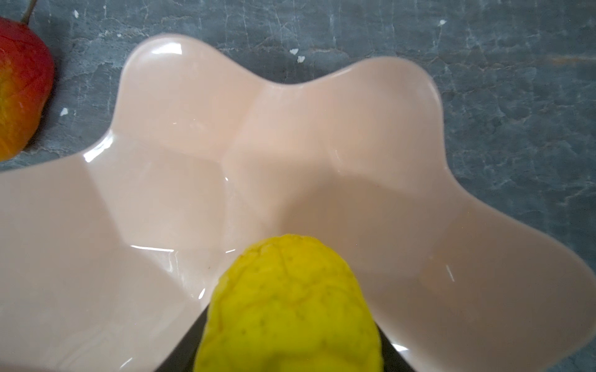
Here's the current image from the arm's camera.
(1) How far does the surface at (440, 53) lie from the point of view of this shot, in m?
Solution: Roughly 0.150 metres from the viewpoint.
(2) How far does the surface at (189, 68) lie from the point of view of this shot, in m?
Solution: Roughly 0.082 metres from the viewpoint.
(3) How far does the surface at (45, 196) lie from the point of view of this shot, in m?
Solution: Roughly 0.086 metres from the viewpoint.
